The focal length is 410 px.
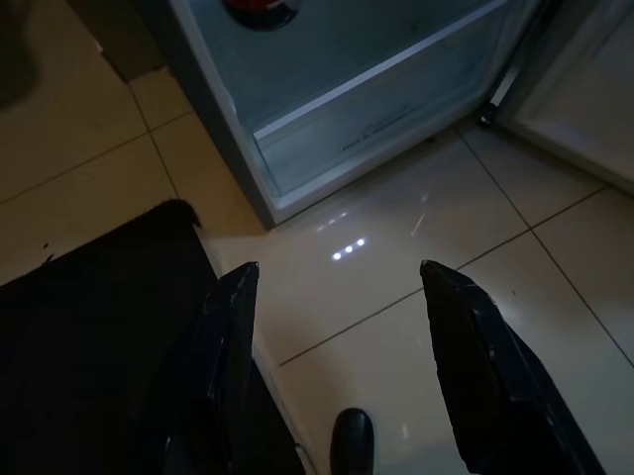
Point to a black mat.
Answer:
(89, 346)

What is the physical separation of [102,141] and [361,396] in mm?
769

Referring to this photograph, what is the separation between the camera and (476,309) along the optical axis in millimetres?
81

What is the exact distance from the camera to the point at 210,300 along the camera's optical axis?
0.087m

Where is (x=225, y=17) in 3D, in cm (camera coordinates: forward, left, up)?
(53.2, 12.8, 29.4)

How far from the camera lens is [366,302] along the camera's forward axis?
750 millimetres

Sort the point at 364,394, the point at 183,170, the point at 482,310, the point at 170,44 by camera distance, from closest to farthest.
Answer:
the point at 482,310 < the point at 170,44 < the point at 364,394 < the point at 183,170

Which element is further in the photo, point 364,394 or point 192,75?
point 364,394

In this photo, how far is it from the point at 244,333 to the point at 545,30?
679 millimetres

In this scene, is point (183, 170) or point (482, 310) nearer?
point (482, 310)

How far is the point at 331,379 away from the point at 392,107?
0.481 meters

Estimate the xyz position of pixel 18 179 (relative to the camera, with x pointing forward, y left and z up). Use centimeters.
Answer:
(88.3, 67.2, 12.8)

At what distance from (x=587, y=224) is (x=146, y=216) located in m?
0.888

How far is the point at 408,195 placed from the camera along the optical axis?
32.09 inches

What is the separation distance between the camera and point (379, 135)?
2.415 feet

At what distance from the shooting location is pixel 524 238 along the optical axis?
30.59 inches

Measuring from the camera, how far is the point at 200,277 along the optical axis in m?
0.782

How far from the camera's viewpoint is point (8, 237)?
85.2cm
